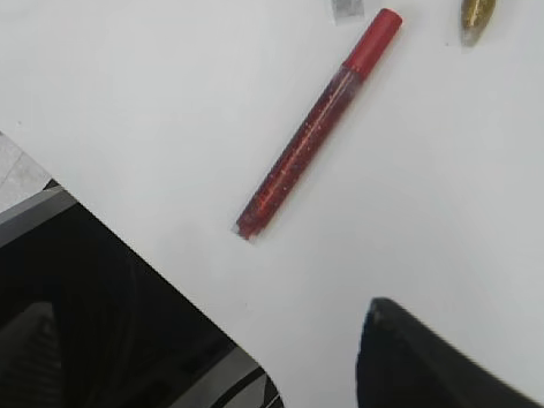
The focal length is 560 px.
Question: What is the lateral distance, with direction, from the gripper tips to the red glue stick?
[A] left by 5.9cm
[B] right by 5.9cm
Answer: [B]

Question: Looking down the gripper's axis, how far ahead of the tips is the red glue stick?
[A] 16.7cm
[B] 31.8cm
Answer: [A]

